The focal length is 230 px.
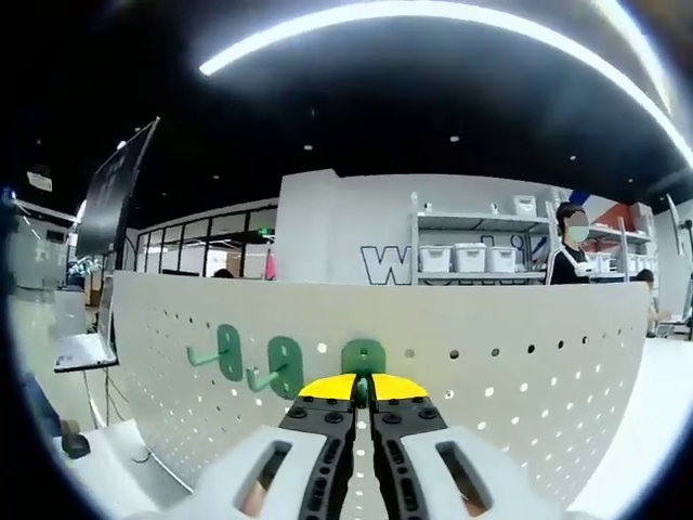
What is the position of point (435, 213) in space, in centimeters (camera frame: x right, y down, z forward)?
(70.2, -48.6, 200.2)

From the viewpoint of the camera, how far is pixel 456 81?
1.33 m

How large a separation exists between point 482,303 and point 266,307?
13.1 centimetres

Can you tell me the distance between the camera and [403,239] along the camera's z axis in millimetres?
2594

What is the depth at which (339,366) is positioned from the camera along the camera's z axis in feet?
0.41

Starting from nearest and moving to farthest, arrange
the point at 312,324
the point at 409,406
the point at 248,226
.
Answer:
the point at 409,406
the point at 312,324
the point at 248,226

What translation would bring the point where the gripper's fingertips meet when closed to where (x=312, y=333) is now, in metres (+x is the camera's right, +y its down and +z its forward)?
(-0.040, -0.016, 0.003)

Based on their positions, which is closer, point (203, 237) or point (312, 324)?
point (312, 324)

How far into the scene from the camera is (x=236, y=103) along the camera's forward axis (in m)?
1.57

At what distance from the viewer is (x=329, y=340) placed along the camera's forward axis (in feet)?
0.42

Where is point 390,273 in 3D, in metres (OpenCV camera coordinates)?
(0.345, 0.079, 2.578)

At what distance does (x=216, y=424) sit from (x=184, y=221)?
536.2 centimetres

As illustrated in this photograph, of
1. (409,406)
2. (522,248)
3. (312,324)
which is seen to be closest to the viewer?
(409,406)

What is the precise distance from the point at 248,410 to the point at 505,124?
8.837 feet

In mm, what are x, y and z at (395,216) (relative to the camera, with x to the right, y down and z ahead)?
(425, -596, 2646)

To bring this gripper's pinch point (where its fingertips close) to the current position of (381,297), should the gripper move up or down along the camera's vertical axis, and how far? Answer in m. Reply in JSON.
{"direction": "up", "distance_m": 0.038}

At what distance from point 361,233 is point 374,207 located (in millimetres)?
359

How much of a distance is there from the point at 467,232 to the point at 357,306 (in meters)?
2.64

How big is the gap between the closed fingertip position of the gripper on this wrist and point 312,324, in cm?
4.5

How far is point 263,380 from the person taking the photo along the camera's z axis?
10.4 cm

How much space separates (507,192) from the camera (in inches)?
94.37

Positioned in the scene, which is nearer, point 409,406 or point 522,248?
point 409,406

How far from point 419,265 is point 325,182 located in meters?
1.59

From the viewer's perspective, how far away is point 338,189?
2.83 m

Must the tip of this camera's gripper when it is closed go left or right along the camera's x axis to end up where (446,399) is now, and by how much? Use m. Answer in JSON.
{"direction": "right", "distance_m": 0.040}

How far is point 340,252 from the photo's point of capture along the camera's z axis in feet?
8.87

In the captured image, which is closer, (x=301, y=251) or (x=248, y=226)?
(x=301, y=251)
